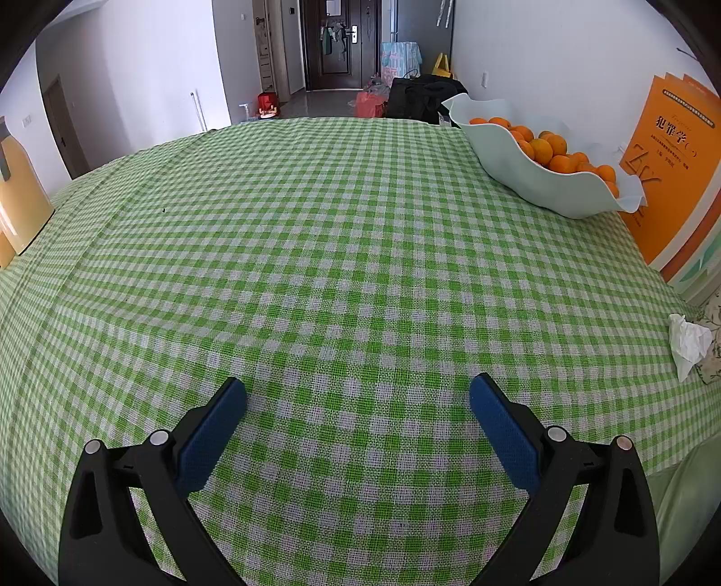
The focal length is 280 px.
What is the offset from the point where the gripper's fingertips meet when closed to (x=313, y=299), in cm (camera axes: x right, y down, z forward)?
(-2.3, -3.6, 1.0)

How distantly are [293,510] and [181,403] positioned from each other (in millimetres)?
72

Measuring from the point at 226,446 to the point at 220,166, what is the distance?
0.262 m

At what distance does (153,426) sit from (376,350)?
0.389 ft

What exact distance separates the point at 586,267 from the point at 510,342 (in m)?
0.101

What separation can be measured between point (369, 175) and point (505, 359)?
0.170 m

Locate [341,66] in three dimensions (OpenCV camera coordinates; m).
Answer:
(-0.226, -3.228, 2.834)

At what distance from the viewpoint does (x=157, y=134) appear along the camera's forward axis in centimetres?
180.5

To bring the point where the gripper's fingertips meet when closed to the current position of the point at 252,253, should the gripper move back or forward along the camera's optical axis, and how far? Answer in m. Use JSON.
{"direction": "forward", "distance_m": 0.031}

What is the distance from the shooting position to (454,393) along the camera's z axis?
111mm

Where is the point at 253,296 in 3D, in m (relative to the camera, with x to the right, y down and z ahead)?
(-0.056, -0.001, 0.141)

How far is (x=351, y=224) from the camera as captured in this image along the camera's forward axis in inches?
6.80

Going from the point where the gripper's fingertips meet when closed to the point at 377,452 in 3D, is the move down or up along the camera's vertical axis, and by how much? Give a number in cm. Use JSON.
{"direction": "down", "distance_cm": 2.4}

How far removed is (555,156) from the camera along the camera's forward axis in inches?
6.33

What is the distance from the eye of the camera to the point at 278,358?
4.79 inches

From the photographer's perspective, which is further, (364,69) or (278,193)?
(364,69)

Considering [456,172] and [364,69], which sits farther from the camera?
[364,69]

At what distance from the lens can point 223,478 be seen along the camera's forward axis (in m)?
0.088

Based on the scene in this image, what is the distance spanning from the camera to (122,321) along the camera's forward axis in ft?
0.433

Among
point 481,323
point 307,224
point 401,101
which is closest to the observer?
point 481,323

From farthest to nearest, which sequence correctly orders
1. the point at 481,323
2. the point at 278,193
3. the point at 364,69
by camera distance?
the point at 364,69
the point at 278,193
the point at 481,323

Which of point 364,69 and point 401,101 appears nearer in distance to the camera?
point 401,101

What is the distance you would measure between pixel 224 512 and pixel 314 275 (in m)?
0.127

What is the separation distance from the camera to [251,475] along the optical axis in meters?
0.090

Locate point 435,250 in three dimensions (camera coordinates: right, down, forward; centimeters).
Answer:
(4.6, -2.8, 15.8)

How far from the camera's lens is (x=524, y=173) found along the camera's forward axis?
14.3 cm

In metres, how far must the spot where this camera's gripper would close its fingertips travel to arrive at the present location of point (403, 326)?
0.031
